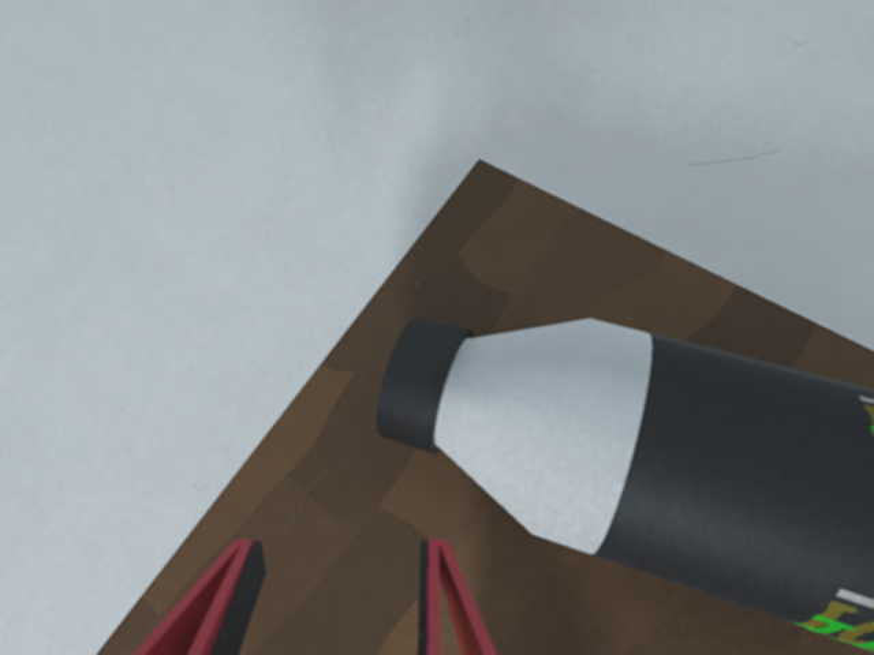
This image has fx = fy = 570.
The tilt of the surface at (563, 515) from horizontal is 56 deg.
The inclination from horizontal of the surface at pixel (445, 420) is 47 deg.
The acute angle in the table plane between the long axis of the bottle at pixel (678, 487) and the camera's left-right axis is 19 deg.
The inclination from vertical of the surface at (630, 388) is 78 deg.
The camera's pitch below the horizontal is 67 deg.
